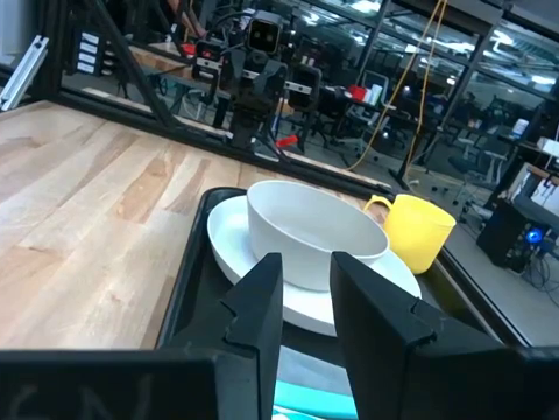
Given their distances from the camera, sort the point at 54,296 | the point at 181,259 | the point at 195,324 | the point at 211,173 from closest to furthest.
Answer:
1. the point at 195,324
2. the point at 54,296
3. the point at 181,259
4. the point at 211,173

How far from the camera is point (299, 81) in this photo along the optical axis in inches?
22.37

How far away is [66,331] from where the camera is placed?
0.268 metres

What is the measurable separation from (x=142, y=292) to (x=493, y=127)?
506.0cm

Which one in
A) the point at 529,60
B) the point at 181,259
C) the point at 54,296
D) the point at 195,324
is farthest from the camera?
the point at 529,60

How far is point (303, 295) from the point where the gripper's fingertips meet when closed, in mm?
296

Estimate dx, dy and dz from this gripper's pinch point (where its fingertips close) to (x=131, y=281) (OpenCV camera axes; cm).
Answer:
(-14.3, 4.5, 22.8)

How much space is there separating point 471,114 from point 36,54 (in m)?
4.725

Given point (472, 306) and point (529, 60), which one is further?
point (529, 60)

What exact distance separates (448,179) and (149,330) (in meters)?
4.896

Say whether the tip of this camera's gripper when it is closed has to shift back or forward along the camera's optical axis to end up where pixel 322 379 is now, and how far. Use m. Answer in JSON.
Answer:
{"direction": "forward", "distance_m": 0.198}

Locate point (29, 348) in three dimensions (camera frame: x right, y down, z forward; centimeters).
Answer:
(-16.5, 9.2, 24.7)

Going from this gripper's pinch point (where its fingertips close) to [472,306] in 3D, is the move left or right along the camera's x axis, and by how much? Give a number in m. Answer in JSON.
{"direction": "right", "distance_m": 0.236}

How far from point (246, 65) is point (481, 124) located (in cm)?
470.0

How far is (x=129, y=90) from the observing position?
2.607 feet

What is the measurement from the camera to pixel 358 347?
82 mm

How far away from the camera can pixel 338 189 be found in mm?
798

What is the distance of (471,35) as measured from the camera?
4.181 m

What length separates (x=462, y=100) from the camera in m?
4.394

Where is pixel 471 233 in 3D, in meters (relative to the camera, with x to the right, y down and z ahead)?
(1.858, 0.232, 3.662)

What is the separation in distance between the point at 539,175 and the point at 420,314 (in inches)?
159.18

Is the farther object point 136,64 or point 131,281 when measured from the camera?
point 136,64

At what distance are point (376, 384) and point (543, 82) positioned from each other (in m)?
5.547

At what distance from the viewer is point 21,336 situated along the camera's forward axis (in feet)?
0.827

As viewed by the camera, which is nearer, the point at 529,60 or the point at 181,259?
the point at 181,259

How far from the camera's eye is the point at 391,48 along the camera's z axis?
417.5 cm

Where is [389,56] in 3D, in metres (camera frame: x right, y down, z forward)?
(1.224, -1.702, 4.202)
